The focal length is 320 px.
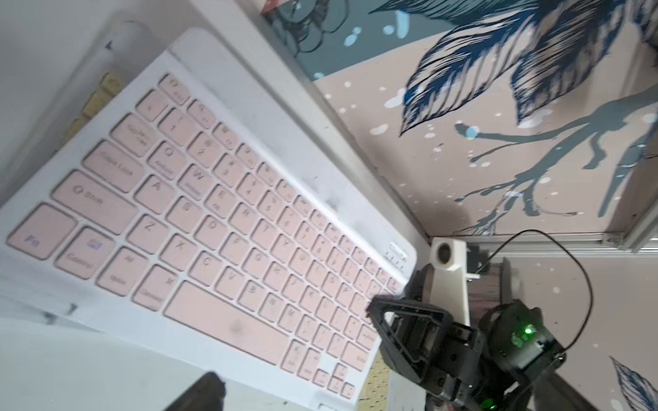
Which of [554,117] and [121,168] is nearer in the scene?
[121,168]

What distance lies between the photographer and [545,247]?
0.666 m

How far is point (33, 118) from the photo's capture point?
0.160 m

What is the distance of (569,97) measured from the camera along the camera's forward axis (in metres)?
0.340

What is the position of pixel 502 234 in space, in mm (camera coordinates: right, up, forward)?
(415, -65, 712)

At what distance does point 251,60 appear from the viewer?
0.272 meters

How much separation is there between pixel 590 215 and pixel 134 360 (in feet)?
2.367

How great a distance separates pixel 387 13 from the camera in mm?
299

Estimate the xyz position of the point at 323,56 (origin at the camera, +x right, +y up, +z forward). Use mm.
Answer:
(-3, 151, 353)

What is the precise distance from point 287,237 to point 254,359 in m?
0.079

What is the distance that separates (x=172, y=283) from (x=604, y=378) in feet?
2.434

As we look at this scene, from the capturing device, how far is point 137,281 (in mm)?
178

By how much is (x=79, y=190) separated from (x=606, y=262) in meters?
0.838

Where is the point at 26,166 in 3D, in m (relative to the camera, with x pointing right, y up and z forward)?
(-0.125, 0.015, 0.157)

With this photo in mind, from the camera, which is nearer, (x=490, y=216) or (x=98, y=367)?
(x=98, y=367)

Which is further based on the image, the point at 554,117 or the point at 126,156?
the point at 554,117

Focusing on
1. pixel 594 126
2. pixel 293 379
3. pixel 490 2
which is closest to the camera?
pixel 293 379

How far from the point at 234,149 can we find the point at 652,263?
2.643 ft

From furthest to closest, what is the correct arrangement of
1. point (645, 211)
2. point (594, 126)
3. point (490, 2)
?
point (645, 211), point (594, 126), point (490, 2)

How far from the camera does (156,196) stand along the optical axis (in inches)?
7.32

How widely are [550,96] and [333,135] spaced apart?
26.3cm

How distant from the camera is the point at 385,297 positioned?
284mm

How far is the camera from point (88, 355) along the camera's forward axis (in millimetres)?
172
